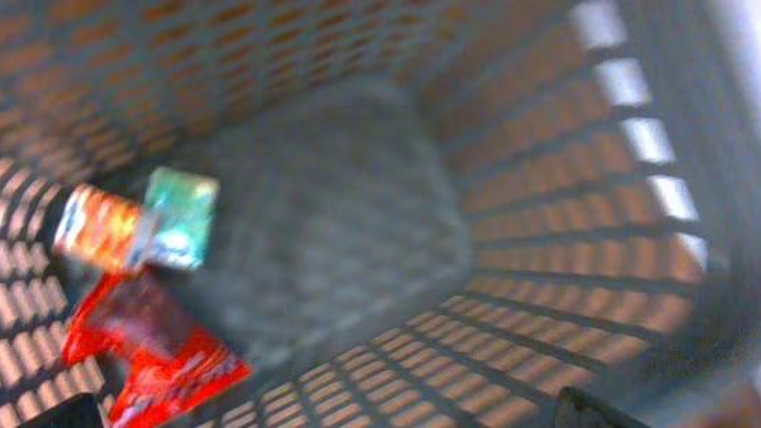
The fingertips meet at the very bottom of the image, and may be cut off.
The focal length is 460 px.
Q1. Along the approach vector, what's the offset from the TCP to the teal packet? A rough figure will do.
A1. 11 in

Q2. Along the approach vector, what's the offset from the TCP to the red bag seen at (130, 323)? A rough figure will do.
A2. 8 in

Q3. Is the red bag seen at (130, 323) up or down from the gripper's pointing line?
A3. down

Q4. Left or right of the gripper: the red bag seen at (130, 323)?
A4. left

